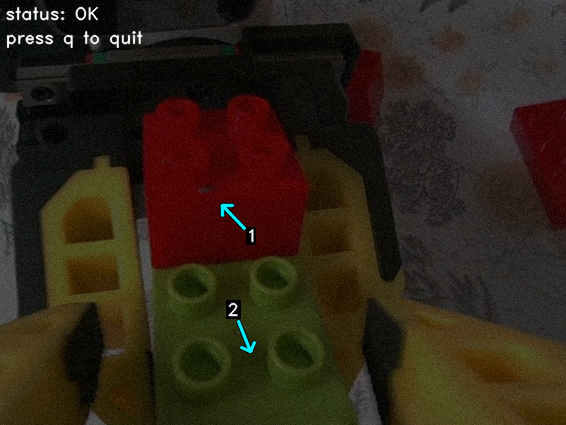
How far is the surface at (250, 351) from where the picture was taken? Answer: about 8.3 cm
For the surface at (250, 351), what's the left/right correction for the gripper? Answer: 0.3 cm right
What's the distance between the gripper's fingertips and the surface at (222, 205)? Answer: about 2.4 cm
